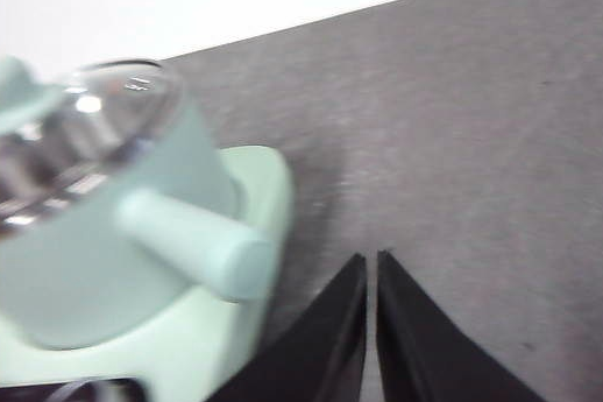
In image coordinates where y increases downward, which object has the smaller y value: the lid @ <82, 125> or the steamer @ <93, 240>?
The lid
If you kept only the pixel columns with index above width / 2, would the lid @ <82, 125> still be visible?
No
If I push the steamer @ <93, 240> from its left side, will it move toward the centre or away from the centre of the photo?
Toward the centre
